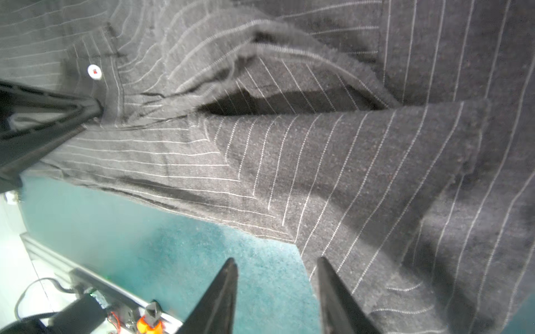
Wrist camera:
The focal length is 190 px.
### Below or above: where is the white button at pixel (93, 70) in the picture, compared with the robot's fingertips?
Above.

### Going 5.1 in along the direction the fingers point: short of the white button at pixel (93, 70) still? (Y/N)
Y.

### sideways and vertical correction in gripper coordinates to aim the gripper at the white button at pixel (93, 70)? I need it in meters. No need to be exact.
Left by 0.19 m; up by 0.08 m.

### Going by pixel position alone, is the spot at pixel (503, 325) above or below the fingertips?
Below.

